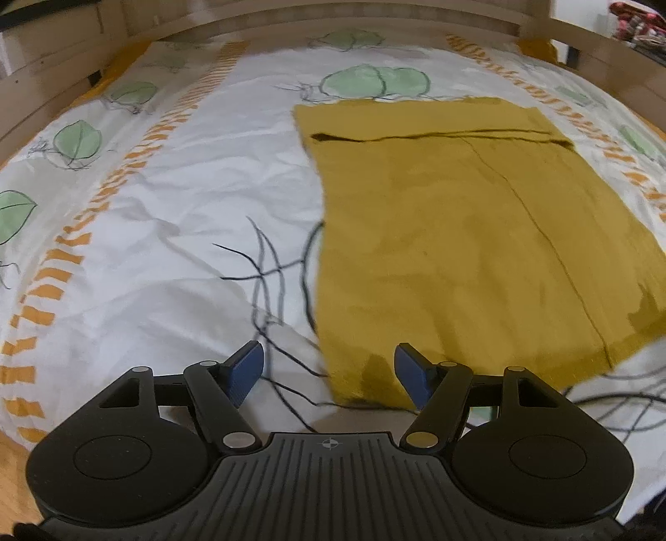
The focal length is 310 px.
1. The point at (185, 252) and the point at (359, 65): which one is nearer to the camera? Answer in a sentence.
The point at (185, 252) sits closer.
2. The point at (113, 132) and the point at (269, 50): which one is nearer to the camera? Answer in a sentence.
The point at (113, 132) sits closer.
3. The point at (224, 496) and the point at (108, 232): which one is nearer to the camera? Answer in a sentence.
The point at (224, 496) sits closer.
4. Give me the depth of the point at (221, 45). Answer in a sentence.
Its depth is about 89.2 centimeters.
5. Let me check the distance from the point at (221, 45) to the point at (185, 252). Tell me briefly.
Straight line: 113.5 centimeters.
